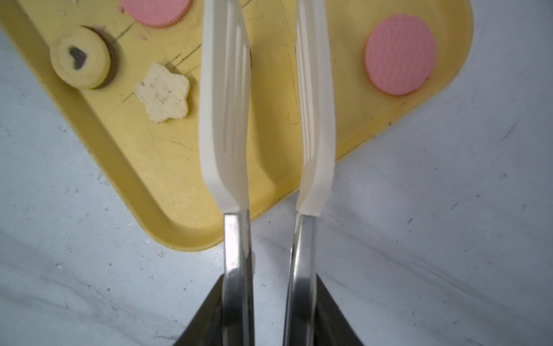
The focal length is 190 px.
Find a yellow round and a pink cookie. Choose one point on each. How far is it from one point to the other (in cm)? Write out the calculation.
Yellow round: pixel (79, 53), depth ≈ 10.7 cm
Pink cookie: pixel (400, 49), depth ≈ 11.8 cm
Gap across the image ≈ 18.6 cm
Depth gap = 11.8 − 10.7 = 1.1 cm
Distance = √(gap across the image² + depth gap²) = √(18.6² + 1.1²) = 18.6 cm
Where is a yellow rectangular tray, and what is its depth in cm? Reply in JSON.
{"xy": [145, 154], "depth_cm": 12.2}
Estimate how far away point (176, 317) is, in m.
0.136
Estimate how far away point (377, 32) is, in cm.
11.6
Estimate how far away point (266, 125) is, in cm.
12.2
